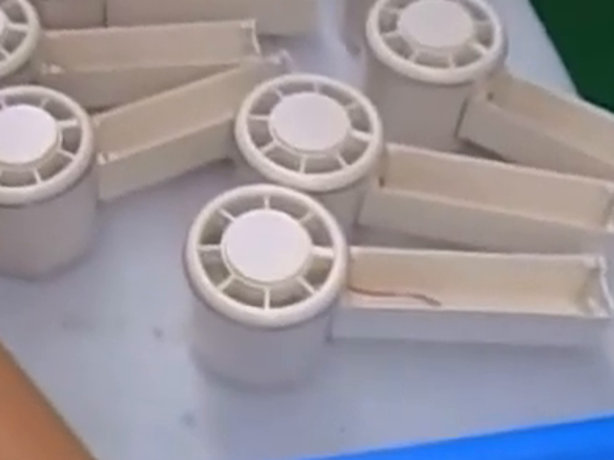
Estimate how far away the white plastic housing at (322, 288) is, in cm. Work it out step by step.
Edges: (191, 304), (606, 261)
Physical span ≈ 15.7 cm
Apparent span = √((606 - 191)² + (304 - 261)²) = 417 px
Focal length ≈ 1060 px
Distance = focal length · physical span / apparent span = 1060 · 15.7 / 417 = 39.9 cm
